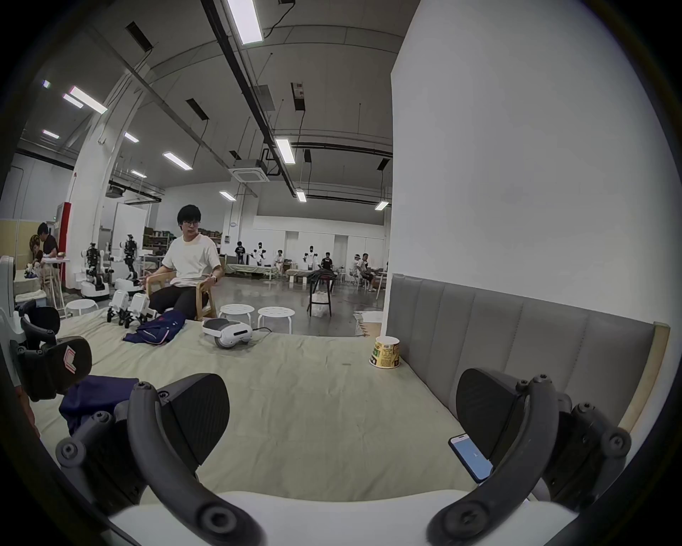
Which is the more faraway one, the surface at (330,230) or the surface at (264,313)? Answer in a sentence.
I think the surface at (330,230).

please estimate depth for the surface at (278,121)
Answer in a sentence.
I'd say 4.65 m.

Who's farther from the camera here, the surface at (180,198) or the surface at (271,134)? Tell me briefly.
The surface at (180,198).

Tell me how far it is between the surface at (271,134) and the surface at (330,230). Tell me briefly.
Around 4.37 m.

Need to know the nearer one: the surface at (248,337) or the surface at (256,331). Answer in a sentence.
It looks like the surface at (248,337) is nearer.

